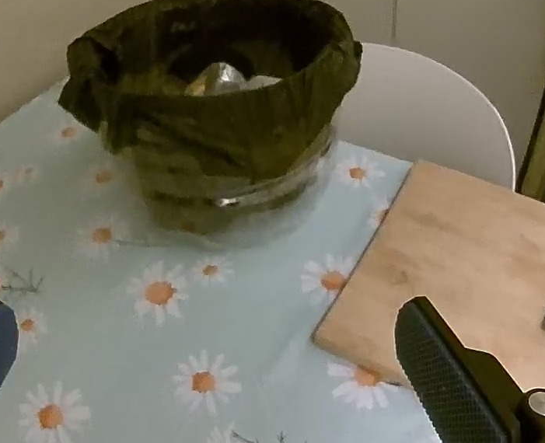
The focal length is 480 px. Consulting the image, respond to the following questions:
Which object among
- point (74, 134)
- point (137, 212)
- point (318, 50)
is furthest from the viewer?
point (74, 134)

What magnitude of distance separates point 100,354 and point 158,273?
3.92 inches

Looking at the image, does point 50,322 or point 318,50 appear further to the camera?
point 318,50

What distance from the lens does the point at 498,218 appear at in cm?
45.3

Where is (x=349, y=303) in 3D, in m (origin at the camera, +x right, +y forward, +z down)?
(0.066, 0.401, 0.070)

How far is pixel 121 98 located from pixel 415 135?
37.6 centimetres

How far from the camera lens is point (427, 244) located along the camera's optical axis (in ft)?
1.440

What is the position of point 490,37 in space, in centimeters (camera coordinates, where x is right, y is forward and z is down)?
(65.2, 121.4, -50.4)

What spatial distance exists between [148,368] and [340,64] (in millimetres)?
294

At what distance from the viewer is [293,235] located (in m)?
0.479

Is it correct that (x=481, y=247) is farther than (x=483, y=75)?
No

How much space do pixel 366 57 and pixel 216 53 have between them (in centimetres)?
21.1

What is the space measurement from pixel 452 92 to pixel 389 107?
0.085 m

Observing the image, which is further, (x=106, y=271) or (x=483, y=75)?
(x=483, y=75)

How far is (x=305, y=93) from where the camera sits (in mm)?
356

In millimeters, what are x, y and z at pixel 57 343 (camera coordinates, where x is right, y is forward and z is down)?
(-192, 397, 116)

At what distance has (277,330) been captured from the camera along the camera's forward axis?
1.329ft

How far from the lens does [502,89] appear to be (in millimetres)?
1303

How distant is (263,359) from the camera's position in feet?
1.268

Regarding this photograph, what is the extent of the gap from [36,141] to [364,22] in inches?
44.30

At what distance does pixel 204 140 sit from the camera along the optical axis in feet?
1.143

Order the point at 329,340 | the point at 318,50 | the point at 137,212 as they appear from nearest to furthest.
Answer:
the point at 329,340 < the point at 318,50 < the point at 137,212

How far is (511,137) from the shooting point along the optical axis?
138.6 cm
